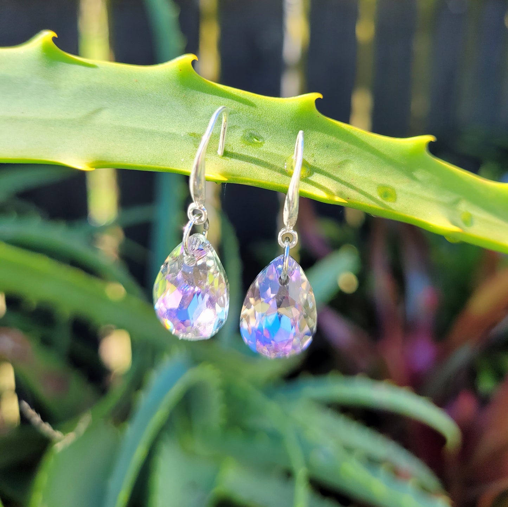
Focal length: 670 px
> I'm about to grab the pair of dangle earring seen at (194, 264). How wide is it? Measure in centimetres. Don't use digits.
one centimetre
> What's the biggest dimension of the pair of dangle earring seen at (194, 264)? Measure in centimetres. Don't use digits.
four centimetres
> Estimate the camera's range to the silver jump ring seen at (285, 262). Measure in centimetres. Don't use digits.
eleven centimetres
